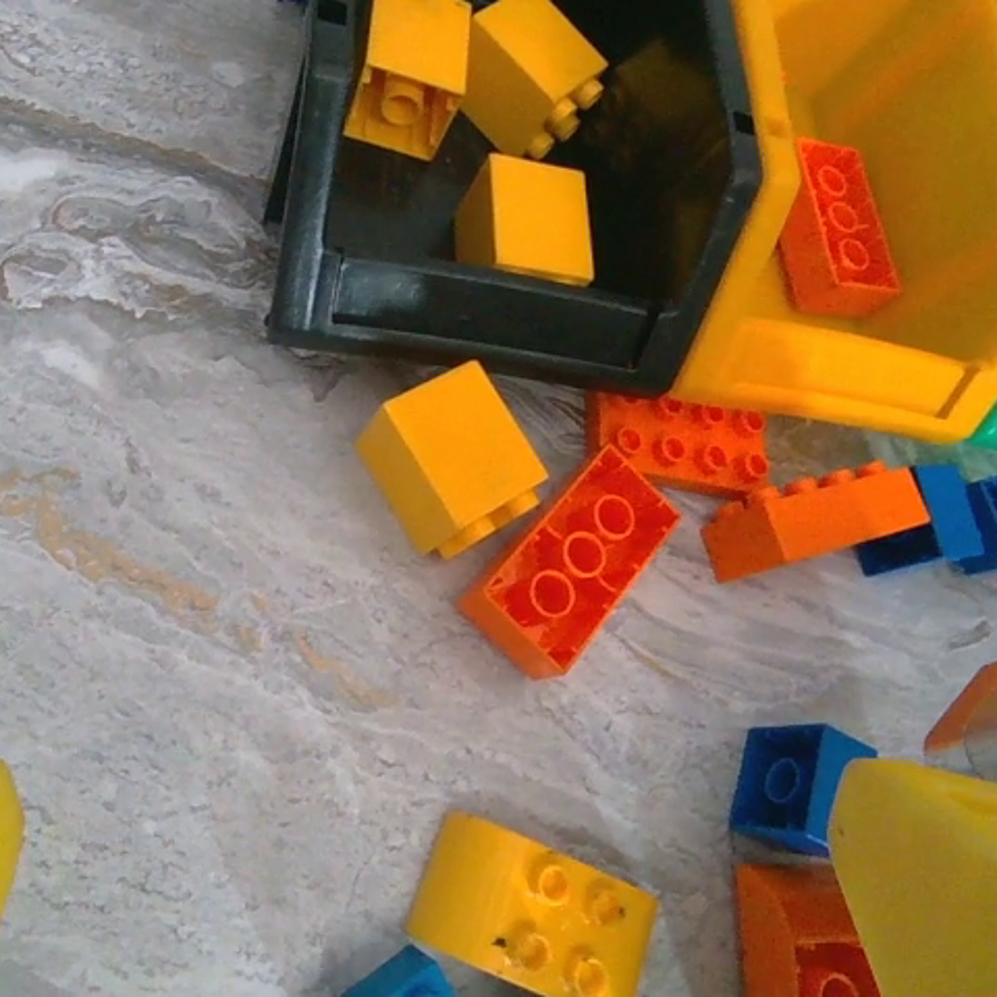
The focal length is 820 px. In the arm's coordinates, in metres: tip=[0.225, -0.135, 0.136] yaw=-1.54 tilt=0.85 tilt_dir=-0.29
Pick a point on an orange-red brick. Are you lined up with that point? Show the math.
Orange-red brick: at (570, 563)
Where the gripper would land if lowered vertically: (259, 800)
Gap right in the picture ≈ 0.079 m
Gap up in the picture ≈ 0.062 m
Picture right, in the arm's axes = (cos(yaw), sin(yaw)) = (cos(-1.54), sin(-1.54)) = (0.031, -1.000)
Picture up, in the arm's axes = (-sin(yaw), cos(yaw)) = (1.000, 0.031)
Move = gap right · picture right + gap up · picture up = 0.079 · (0.031, -1.000) + 0.062 · (1.000, 0.031) = (0.064, -0.077) m
New position = tip + move = (0.225, -0.135) + (0.064, -0.077) = (0.289, -0.212) m
Length of the move = √(0.064² + (-0.077)²) = 0.100 m
Lined up (within 0.02 m)? 0.100 ≥ 0.02, so no
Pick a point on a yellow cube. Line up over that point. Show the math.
Yellow cube: at (449, 455)
Where the gripper would land if lowered vertically: (259, 800)
Gap right in the picture ≈ 0.040 m
Gap up in the picture ≈ 0.084 m
Picture right, in the arm's axes = (cos(yaw), sin(yaw)) = (cos(-1.54), sin(-1.54)) = (0.031, -1.000)
Picture up, in the arm's axes = (-sin(yaw), cos(yaw)) = (1.000, 0.031)
Move = gap right · picture right + gap up · picture up = 0.040 · (0.031, -1.000) + 0.084 · (1.000, 0.031) = (0.085, -0.037) m
New position = tip + move = (0.225, -0.135) + (0.085, -0.037) = (0.310, -0.172) m
Length of the move = √(0.085² + (-0.037)²) = 0.093 m
Lined up already (within 0.02 m)? 0.093 ≥ 0.02, so no
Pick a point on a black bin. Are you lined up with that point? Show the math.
Black bin: at (466, 312)
Where the gripper would land if lowered vertically: (259, 800)
Gap right in the picture ≈ 0.042 m
Gap up in the picture ≈ 0.124 m
Picture right, in the arm's axes = (cos(yaw), sin(yaw)) = (cos(-1.54), sin(-1.54)) = (0.031, -1.000)
Picture up, in the arm's axes = (-sin(yaw), cos(yaw)) = (1.000, 0.031)
Move = gap right · picture right + gap up · picture up = 0.042 · (0.031, -1.000) + 0.124 · (1.000, 0.031) = (0.125, -0.038) m
New position = tip + move = (0.225, -0.135) + (0.125, -0.038) = (0.350, -0.173) m
Length of the move = √(0.125² + (-0.038)²) = 0.131 m
Lined up (within 0.02 m)? 0.131 ≥ 0.02, so no
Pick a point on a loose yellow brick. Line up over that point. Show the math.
Loose yellow brick: at (532, 906)
Where the gripper would land if lowered vertically: (259, 800)
Gap right in the picture ≈ 0.065 m
Gap up in the picture ≈ -0.025 m
Picture right, in the arm's axes = (cos(yaw), sin(yaw)) = (cos(-1.54), sin(-1.54)) = (0.031, -1.000)
Picture up, in the arm's axes = (-sin(yaw), cos(yaw)) = (1.000, 0.031)
Move = gap right · picture right + gap up · picture up = 0.065 · (0.031, -1.000) + (-0.025) · (1.000, 0.031) = (-0.023, -0.066) m
New position = tip + move = (0.225, -0.135) + (-0.023, -0.066) = (0.202, -0.201) m
Length of the move = √((-0.023)² + (-0.066)²) = 0.070 m
Lined up already (within 0.02 m)? 0.070 ≥ 0.02, so no
